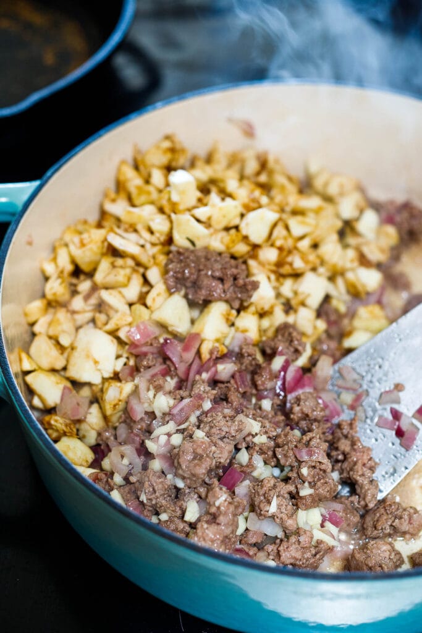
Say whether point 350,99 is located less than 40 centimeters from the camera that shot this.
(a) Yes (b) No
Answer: (b)
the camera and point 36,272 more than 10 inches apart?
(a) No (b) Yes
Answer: (b)
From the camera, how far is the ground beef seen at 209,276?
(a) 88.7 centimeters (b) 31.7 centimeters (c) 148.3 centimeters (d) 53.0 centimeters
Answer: (d)
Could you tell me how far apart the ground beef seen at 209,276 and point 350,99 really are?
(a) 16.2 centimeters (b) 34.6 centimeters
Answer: (a)
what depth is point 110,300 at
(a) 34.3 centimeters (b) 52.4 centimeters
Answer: (b)
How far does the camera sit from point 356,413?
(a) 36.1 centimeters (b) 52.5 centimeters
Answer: (b)
